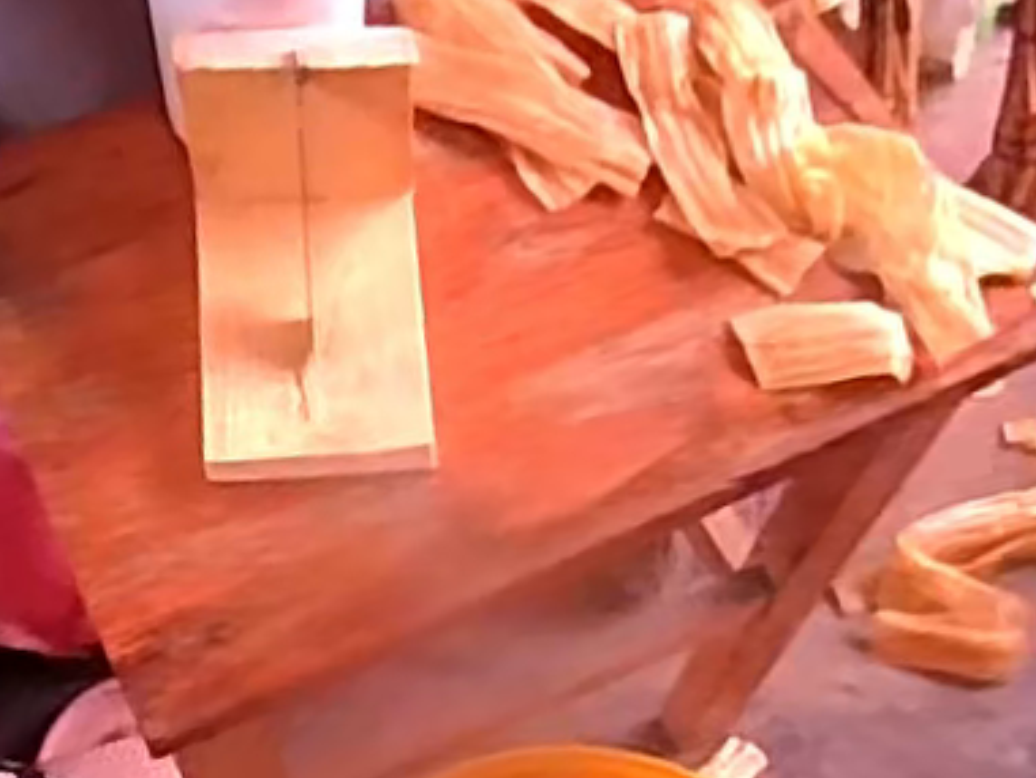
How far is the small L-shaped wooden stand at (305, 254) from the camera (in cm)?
50.8
